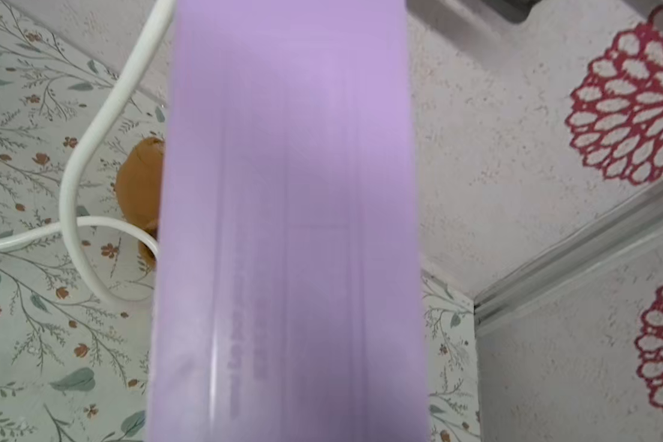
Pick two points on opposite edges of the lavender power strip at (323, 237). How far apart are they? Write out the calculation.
Physical size ≈ 5.2 cm
Opposite edges: (159, 237), (416, 237)
Apparent size = 416 - 159 = 257 px
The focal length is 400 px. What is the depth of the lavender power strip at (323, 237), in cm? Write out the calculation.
Depth = focal length · physical size / apparent size = 400 · 5.2 / 257 = 8.1 cm
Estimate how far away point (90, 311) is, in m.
0.383
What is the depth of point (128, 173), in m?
0.415
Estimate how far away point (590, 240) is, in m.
0.553
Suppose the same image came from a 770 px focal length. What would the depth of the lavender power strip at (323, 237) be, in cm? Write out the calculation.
Depth = focal length · physical size / apparent size = 770 · 5.2 / 257 = 15.6 cm
